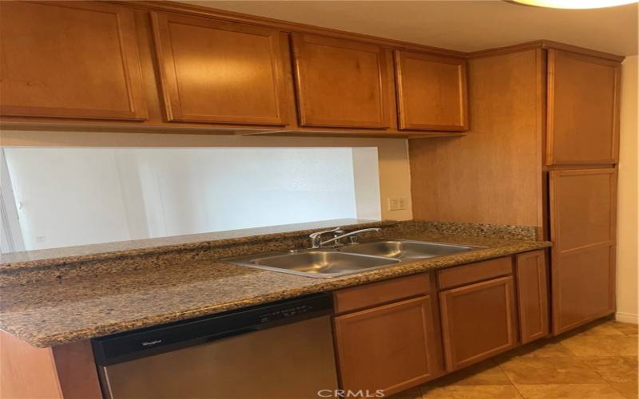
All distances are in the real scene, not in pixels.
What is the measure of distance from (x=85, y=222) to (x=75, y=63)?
4505 millimetres

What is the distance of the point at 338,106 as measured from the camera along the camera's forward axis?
6.47 ft

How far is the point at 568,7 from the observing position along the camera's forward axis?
1.44m

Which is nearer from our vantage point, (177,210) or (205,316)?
(205,316)

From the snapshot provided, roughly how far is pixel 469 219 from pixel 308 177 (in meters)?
1.52

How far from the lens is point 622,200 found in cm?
266

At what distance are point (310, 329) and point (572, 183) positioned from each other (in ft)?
6.63

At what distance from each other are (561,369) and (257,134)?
2.30 metres

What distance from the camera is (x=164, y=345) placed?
1.24m

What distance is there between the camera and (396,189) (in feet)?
9.00

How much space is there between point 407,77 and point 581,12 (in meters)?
0.90

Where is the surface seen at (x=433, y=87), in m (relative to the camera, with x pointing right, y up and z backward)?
(0.74, 0.72, -2.30)

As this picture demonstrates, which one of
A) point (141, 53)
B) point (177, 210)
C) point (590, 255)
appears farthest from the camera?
point (177, 210)

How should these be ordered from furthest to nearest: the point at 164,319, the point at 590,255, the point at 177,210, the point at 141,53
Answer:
the point at 177,210 → the point at 590,255 → the point at 141,53 → the point at 164,319

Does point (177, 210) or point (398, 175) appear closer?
point (398, 175)

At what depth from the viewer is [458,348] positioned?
1963 mm

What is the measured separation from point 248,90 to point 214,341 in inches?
44.9

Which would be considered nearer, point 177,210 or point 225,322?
point 225,322

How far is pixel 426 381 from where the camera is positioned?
1905 mm

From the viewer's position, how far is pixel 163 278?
1695 mm

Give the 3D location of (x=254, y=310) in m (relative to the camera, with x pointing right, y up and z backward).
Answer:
(-0.25, -0.43, -1.38)

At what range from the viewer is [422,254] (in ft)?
7.68

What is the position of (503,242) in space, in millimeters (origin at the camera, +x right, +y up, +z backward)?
(1159, -274, -2242)
